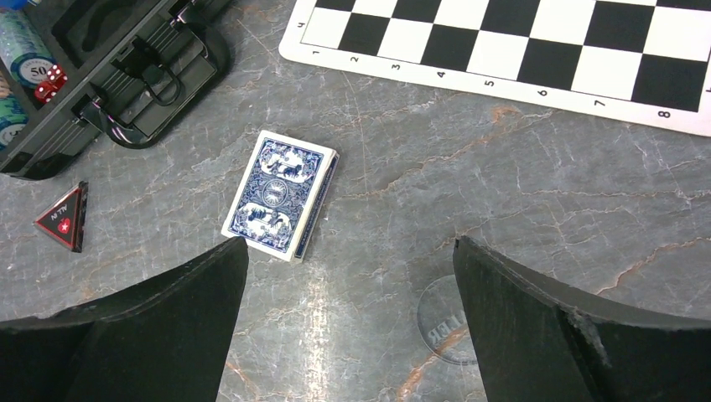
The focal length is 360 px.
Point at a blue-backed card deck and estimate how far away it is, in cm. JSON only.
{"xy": [277, 203], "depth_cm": 27.4}
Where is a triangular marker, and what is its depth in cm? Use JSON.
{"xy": [60, 221], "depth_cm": 34.4}
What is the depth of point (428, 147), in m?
0.272
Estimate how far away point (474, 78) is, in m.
0.273
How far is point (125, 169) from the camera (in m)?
0.346
